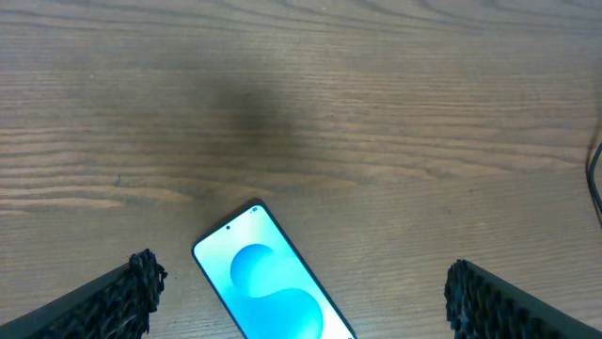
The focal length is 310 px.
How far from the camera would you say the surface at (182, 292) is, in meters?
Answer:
0.258 m
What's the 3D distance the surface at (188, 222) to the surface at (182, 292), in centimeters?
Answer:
5.9 cm
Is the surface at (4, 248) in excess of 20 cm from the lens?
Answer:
yes
